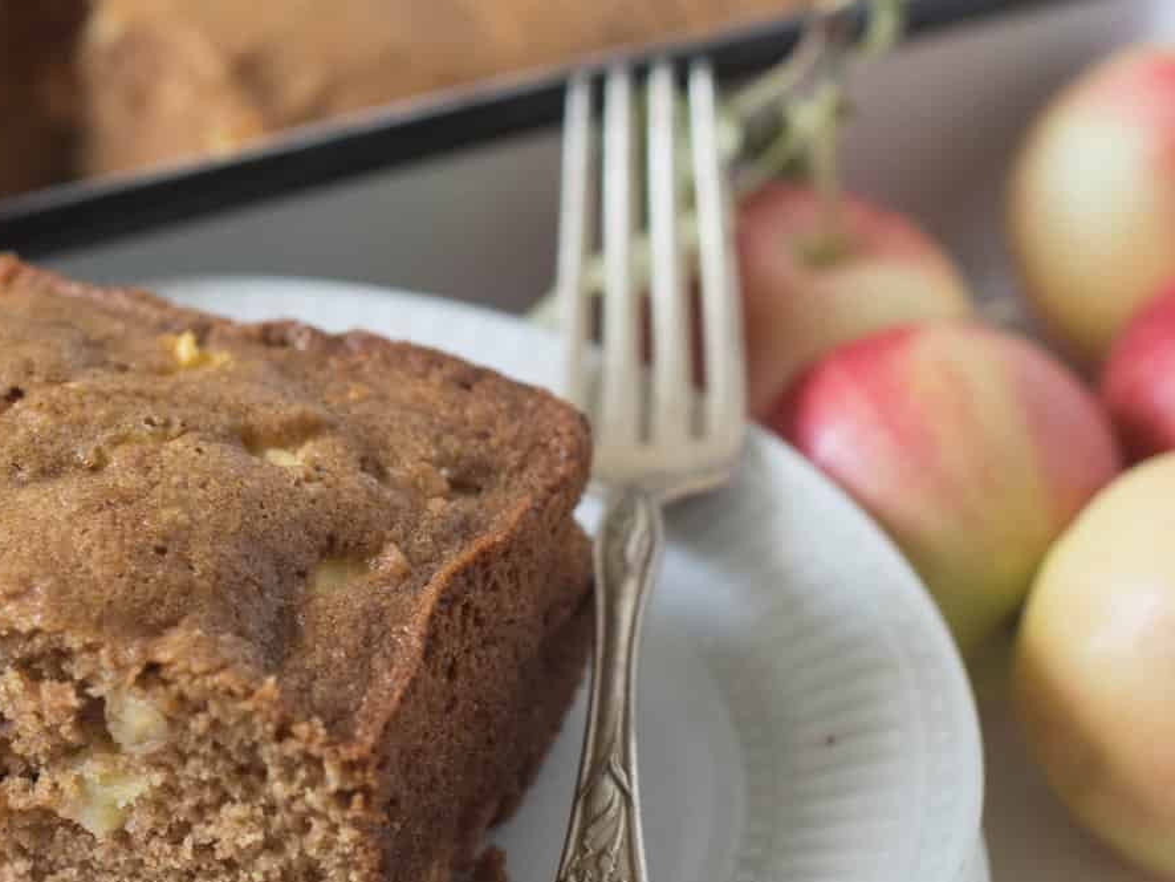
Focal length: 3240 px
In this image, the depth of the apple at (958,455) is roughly 491 millimetres.
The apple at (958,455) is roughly 45 millimetres across.
